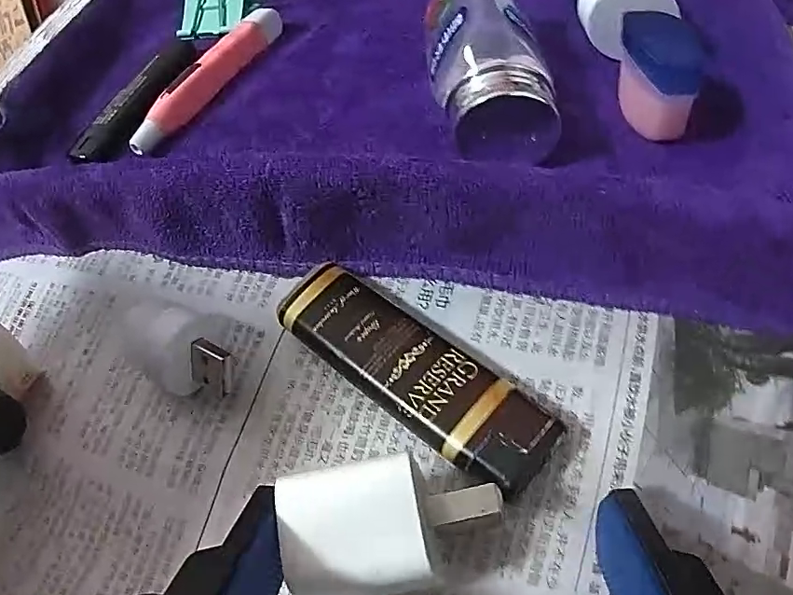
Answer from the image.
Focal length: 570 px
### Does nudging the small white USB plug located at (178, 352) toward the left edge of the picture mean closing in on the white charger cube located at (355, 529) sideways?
No

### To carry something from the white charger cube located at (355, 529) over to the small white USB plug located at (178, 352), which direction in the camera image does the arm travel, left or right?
Left

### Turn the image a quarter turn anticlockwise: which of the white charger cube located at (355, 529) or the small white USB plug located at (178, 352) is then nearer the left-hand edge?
The small white USB plug

